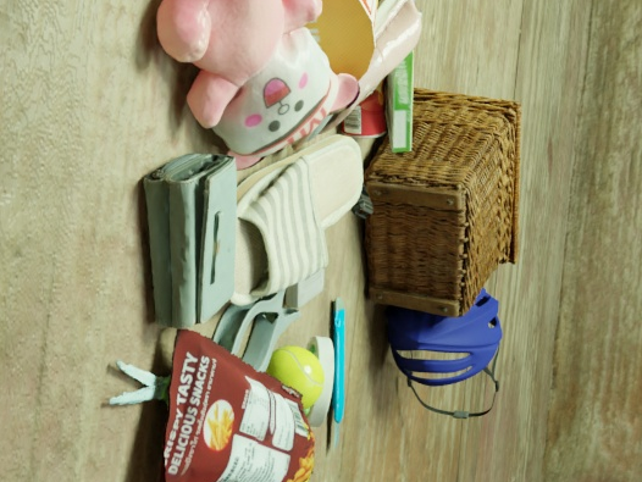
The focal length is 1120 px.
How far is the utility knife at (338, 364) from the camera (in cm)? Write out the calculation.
Edge pixels: (339, 299), (337, 444)
True size parallel to the image plane ≈ 17.0 cm
Apparent size = √((339 - 337)² + (444 - 299)²) = 145 px
Distance from the camera = focal length · true size / apparent size = 1120 · 17.0 / 145 = 131.3 cm
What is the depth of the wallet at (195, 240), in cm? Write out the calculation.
Edge pixels: (189, 154), (189, 328)
True size parallel to the image plane ≈ 14.0 cm
Apparent size = 328 - 154 = 174 px
Distance from the camera = focal length · true size / apparent size = 1120 · 14.0 / 174 = 90.1 cm
